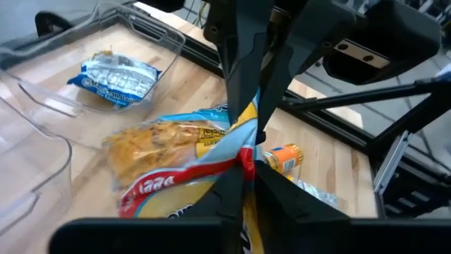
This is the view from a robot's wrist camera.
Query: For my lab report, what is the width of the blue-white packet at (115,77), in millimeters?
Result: Roughly 125 mm.
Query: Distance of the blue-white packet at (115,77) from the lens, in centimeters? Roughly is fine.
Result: It's roughly 40 cm from the lens.
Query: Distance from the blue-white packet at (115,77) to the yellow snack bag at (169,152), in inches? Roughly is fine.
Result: They're about 13 in apart.
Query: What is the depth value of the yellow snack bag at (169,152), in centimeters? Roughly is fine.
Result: About 12 cm.
